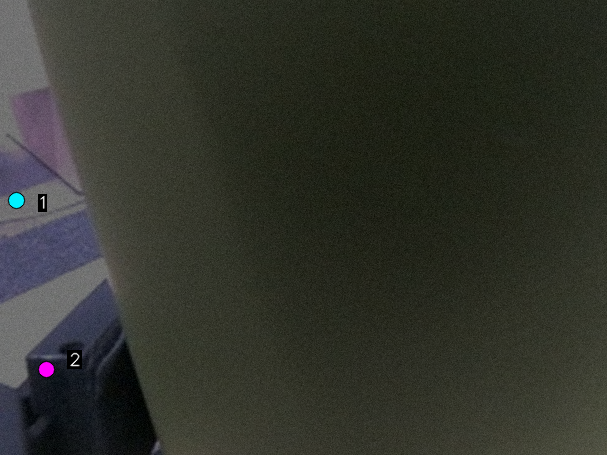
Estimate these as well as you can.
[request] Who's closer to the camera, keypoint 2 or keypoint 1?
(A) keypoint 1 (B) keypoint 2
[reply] B
